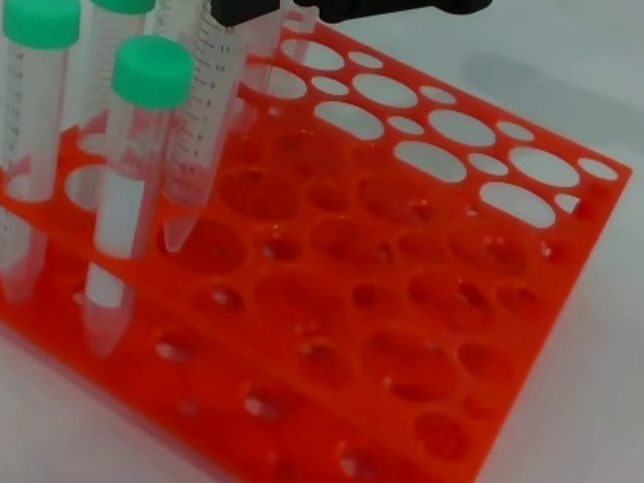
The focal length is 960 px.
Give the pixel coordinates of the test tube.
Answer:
(204, 108)

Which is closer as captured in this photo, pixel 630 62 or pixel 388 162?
pixel 388 162

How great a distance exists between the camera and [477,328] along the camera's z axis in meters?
0.287

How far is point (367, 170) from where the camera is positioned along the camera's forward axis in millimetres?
329

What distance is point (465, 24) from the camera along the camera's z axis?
57.8 centimetres

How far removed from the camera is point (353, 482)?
27.4 cm

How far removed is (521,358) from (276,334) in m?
0.073

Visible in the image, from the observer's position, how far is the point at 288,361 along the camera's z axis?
24.6cm

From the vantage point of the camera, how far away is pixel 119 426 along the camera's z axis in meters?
0.274

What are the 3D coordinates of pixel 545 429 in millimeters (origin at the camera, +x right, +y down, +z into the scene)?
(72, 61, 328)

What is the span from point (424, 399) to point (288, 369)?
0.041 meters

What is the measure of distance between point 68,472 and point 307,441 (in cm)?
6.7

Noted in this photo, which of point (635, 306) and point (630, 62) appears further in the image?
point (630, 62)

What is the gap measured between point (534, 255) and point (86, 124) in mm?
149

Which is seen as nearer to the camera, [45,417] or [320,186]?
[45,417]

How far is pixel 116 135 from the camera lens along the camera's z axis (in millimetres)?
231

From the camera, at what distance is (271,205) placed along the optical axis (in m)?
0.303

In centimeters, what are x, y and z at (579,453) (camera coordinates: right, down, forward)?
(8.2, 6.8, 32.4)
